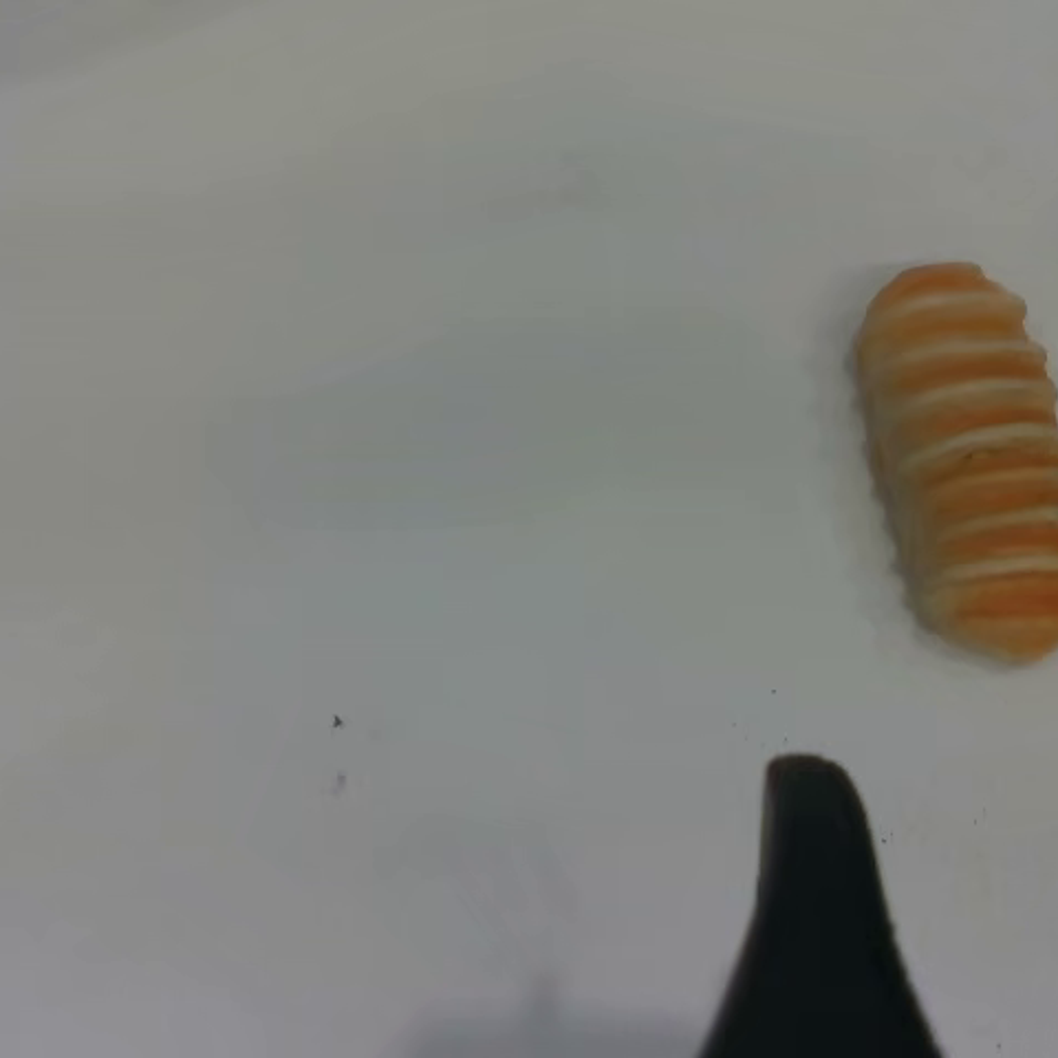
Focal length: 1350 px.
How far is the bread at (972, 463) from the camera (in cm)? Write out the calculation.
True span: about 14.8 cm
Edges: (918, 268), (1028, 662)
Apparent span = sqrt((1028 - 918)^2 + (662 - 268)^2) = 409 px
Distance = focal length * true span / apparent span = 1350 * 14.8 / 409 = 48.9 cm
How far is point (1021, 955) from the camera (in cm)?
43.8
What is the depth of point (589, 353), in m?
0.519
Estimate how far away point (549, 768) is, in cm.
46.3
